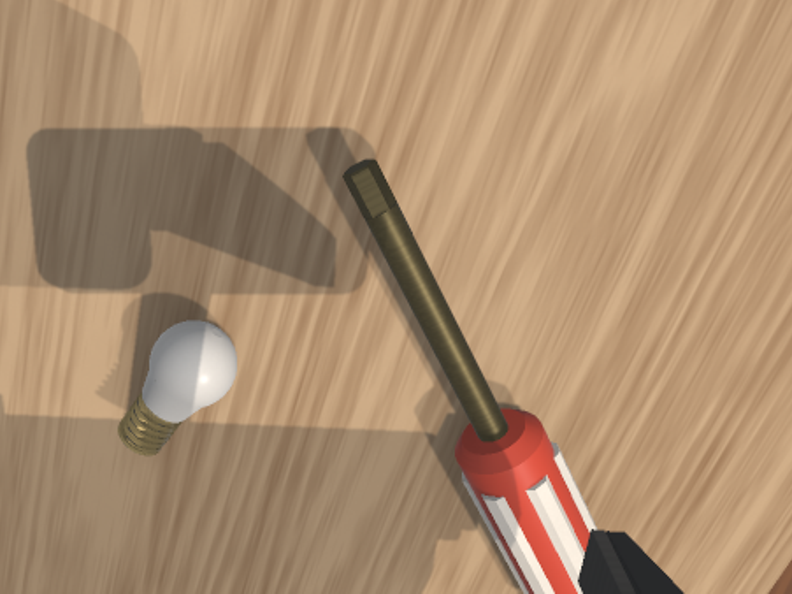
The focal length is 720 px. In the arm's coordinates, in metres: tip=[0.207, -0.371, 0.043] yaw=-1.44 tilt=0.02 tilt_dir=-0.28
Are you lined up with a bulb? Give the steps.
Bulb: at (178, 383)
Spot straight below the gripper: (261, 337)
Gap right in the image ≈ -0.016 m
Gap up in the image ≈ -0.002 m
Image right, in the arm's axes = (cos(yaw), sin(yaw)) = (cos(-1.44), sin(-1.44)) = (0.130, -0.991)
Image up, in the arm's axes = (-sin(yaw), cos(yaw)) = (0.991, 0.130)
Move = gap right × image right + gap up × image up = -0.016 × (0.130, -0.991) + (-0.002) × (0.991, 0.130) = (-0.004, 0.016) m
New position = tip + move = (0.207, -0.371) + (-0.004, 0.016) = (0.203, -0.355) m
Distance to move = √((-0.004)² + 0.016²) = 0.016 m
Lined up (within 0.02 m)? 0.016 < 0.02, so yes
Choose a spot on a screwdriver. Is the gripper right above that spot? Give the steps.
Screwdriver: at (497, 443)
Spot straight below the gripper: (261, 337)
Gap right in the image ≈ 0.054 m
Gap up in the image ≈ -0.016 m
Image right, in the arm's axes = (cos(yaw), sin(yaw)) = (cos(-1.44), sin(-1.44)) = (0.130, -0.991)
Image up, in the arm's axes = (-sin(yaw), cos(yaw)) = (0.991, 0.130)
Move = gap right × image right + gap up × image up = 0.054 × (0.130, -0.991) + (-0.016) × (0.991, 0.130) = (-0.009, -0.056) m
New position = tip + move = (0.207, -0.371) + (-0.009, -0.056) = (0.198, -0.427) m
Distance to move = √((-0.009)² + (-0.056)²) = 0.057 m
Lined up (within 0.02 m)? 0.057 ≥ 0.02, so no
